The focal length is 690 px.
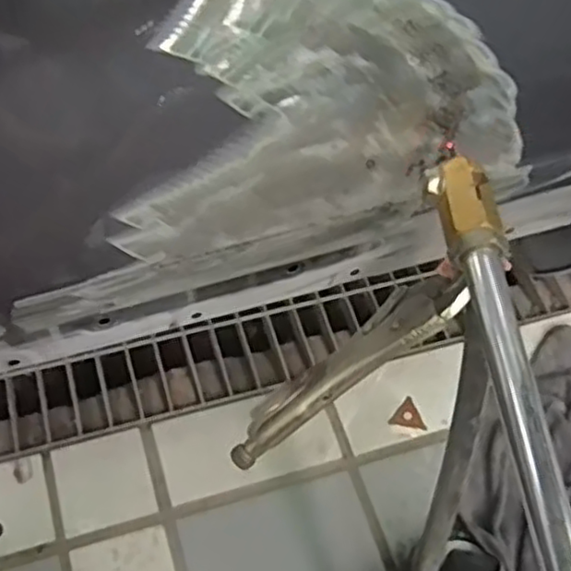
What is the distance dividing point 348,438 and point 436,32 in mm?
577

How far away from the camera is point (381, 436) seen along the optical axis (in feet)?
2.621

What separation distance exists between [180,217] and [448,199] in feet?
0.392

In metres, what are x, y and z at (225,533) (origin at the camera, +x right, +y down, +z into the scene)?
(-0.064, 0.264, 0.722)

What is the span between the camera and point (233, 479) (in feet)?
2.485

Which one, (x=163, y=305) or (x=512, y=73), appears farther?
(x=163, y=305)

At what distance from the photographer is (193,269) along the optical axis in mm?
350

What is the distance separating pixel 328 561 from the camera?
2.340 feet

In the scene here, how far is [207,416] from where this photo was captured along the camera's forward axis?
0.793m

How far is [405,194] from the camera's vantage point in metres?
0.355

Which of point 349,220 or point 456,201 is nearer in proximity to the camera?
point 456,201

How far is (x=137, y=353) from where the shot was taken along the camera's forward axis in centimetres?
83.6

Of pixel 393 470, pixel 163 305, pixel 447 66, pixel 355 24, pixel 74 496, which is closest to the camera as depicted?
pixel 355 24

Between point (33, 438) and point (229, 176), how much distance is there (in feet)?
1.891

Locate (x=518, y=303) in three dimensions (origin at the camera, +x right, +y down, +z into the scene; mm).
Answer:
(310, 24, 943)

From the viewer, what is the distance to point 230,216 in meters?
0.321

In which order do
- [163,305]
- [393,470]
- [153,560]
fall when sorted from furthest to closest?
[393,470] > [153,560] > [163,305]

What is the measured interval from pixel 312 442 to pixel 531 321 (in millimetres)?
331

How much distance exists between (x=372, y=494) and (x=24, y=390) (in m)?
0.426

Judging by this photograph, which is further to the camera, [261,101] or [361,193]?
[361,193]

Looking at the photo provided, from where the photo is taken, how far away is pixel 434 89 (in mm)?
316

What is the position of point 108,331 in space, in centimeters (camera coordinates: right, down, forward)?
(-11.3, 2.9, 43.6)

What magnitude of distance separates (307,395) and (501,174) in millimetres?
190
